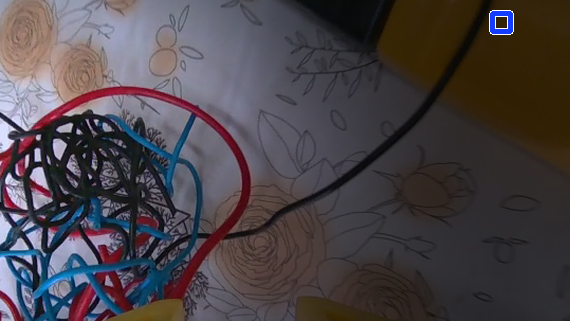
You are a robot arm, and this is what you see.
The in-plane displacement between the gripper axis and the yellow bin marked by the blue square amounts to 4.8 centimetres right and 6.3 centimetres up.
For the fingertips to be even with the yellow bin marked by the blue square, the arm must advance 0.9 centimetres.
